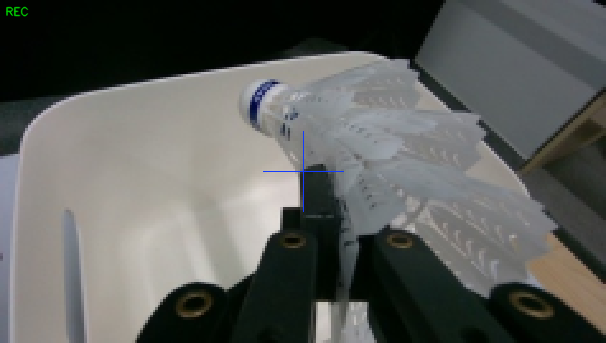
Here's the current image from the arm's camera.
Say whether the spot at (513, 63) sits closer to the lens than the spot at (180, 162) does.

No.

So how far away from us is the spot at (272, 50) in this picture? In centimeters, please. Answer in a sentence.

I'd say 116.5 cm.

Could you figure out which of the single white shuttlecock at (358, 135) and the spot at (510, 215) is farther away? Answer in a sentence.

The farther one is the single white shuttlecock at (358, 135).

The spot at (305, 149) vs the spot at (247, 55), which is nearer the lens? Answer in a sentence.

The spot at (305, 149) is closer.

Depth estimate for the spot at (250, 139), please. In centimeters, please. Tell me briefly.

27.5 cm or so.

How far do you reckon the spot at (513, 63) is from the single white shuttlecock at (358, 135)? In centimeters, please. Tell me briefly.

Looks like 137.2 cm.

